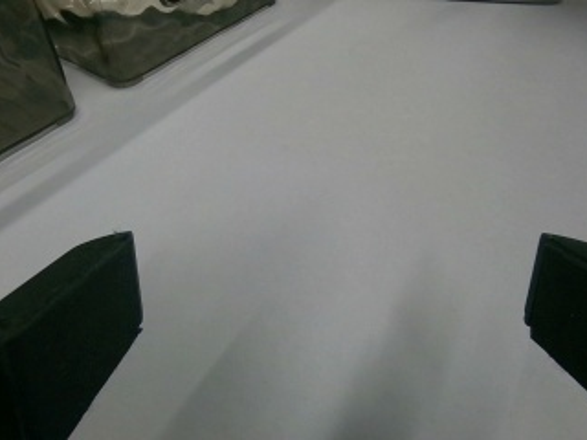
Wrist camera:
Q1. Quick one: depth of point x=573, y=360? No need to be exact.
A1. Somewhere near 3 in.

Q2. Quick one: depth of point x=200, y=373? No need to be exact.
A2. Somewhere near 5 in.

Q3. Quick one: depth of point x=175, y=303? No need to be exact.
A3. Somewhere near 5 in.

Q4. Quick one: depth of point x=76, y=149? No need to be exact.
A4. Somewhere near 7 in.

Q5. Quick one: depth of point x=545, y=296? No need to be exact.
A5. Somewhere near 3 in.

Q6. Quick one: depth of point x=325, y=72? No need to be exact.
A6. Somewhere near 9 in.

